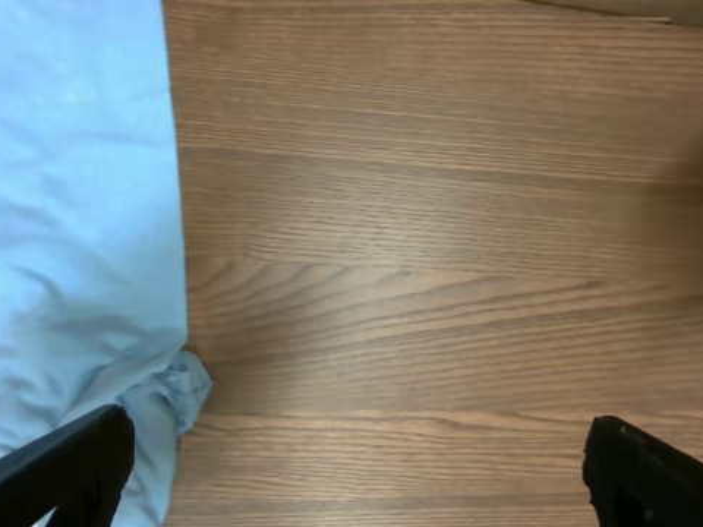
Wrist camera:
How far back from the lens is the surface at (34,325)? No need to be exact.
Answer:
34 cm.
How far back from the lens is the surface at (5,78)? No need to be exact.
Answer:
35 cm.
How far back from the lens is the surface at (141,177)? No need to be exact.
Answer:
37 cm.
